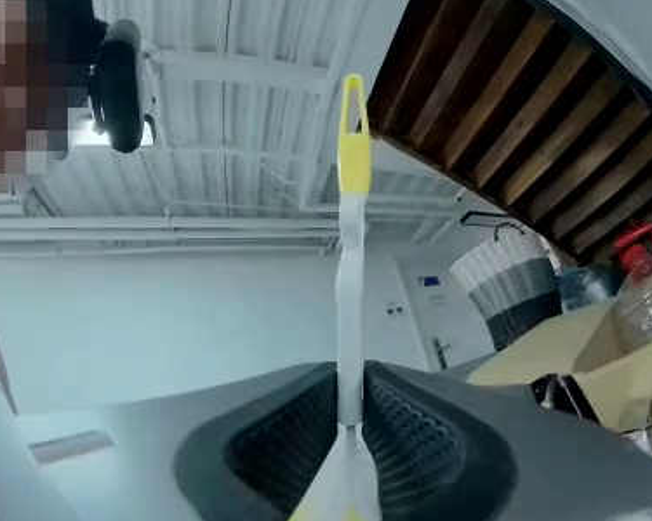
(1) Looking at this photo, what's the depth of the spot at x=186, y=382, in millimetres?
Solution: Depth: 1928 millimetres.
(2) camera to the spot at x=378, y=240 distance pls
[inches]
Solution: I'd estimate 117.6 inches.
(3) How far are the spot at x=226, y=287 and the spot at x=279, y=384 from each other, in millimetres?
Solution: approx 2446 millimetres
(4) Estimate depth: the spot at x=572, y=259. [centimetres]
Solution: Roughly 163.3 centimetres from the viewpoint.
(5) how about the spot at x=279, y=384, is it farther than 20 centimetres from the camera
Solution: No
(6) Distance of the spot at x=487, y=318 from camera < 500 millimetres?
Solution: No
